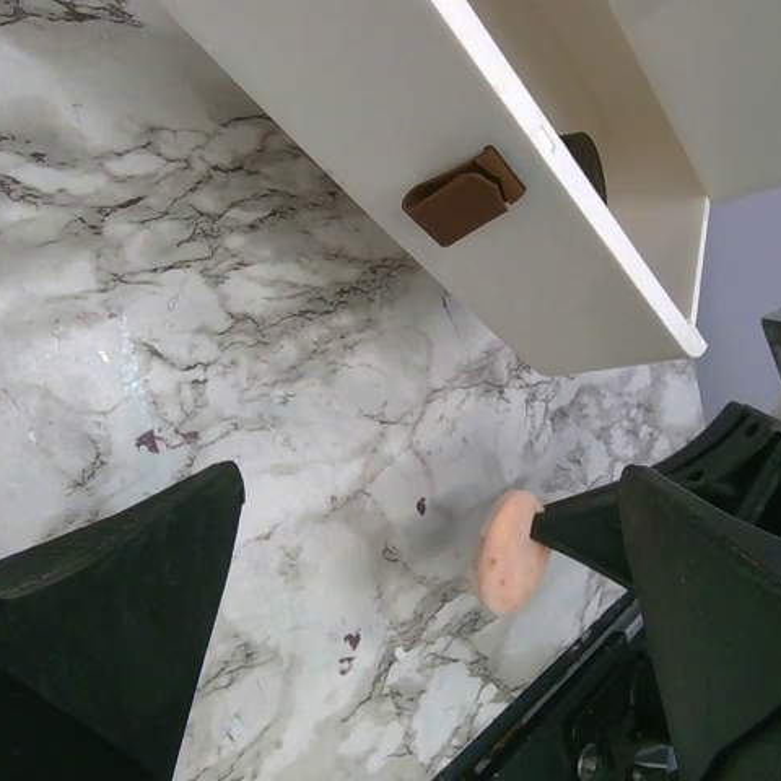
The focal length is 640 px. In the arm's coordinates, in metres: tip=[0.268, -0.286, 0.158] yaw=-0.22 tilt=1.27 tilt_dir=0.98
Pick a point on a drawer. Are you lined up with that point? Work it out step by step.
Drawer: at (392, 90)
Where the gripper would land if lowered straight down: (149, 503)
Gap right in the picture ≈ 0.003 m
Gap up in the picture ≈ 0.116 m
Picture right, in the arm's axes = (cos(yaw), sin(yaw)) = (cos(-0.22), sin(-0.22)) = (0.976, -0.218)
Picture up, in the arm's axes = (-sin(yaw), cos(yaw)) = (0.218, 0.976)
Move = gap right · picture right + gap up · picture up = 0.003 · (0.976, -0.218) + 0.116 · (0.218, 0.976) = (0.028, 0.113) m
Goal = tip + move = (0.268, -0.286) + (0.028, 0.113) = (0.296, -0.173) m
Length of the move = √(0.028² + 0.113²) = 0.116 m
Lined up (within 0.02 m)? 0.116 ≥ 0.02, so no
